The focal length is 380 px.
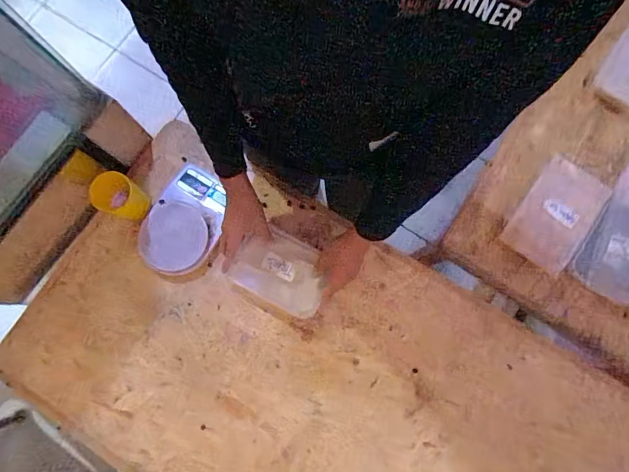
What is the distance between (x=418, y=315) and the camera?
27.74 inches

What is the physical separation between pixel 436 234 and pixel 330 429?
0.404 meters

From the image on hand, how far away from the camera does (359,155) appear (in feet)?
1.874

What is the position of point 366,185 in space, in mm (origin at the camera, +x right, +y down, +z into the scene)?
(78, -75, 573)

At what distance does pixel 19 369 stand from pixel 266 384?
0.443 m

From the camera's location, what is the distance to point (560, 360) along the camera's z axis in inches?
27.51

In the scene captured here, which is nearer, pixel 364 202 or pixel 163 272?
pixel 364 202

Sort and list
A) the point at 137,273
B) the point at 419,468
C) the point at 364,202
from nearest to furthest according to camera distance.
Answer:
the point at 364,202
the point at 419,468
the point at 137,273

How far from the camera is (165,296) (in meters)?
0.708

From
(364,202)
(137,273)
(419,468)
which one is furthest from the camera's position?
(137,273)

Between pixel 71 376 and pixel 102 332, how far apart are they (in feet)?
0.305

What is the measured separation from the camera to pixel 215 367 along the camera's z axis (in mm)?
692

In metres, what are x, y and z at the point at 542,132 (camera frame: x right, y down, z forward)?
(0.463, -0.209, 0.779)

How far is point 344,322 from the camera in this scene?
0.707m

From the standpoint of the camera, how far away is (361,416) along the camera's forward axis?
26.57 inches

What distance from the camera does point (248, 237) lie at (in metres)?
0.690

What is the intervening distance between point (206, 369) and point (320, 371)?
8.00 inches

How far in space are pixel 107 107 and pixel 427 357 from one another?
0.707m

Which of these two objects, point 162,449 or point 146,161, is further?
point 146,161

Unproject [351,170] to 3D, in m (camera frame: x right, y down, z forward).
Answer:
(0.056, -0.099, 0.579)

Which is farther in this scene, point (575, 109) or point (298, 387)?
point (575, 109)

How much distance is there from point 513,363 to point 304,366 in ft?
1.238

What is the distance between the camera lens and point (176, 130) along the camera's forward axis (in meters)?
0.773
